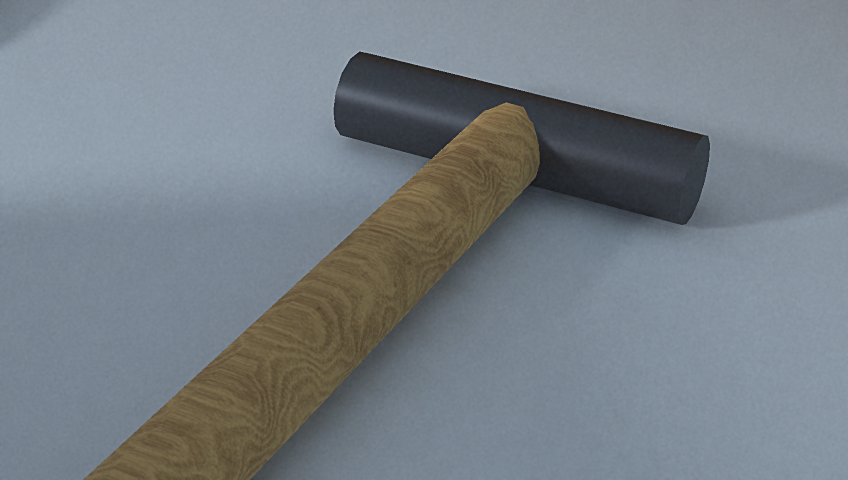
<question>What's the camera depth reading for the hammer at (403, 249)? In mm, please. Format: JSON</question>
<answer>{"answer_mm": 434}</answer>
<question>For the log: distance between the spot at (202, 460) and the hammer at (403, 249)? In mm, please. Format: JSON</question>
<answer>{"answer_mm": 97}</answer>
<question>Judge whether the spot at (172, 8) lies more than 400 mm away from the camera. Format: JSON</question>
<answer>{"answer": true}</answer>
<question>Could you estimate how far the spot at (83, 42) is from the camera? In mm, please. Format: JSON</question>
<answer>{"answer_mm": 591}</answer>
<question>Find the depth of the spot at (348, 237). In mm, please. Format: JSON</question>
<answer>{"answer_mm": 437}</answer>
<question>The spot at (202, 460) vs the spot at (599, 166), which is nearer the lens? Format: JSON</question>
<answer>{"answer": "spot at (202, 460)"}</answer>
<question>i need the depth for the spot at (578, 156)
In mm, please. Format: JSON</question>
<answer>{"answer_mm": 495}</answer>
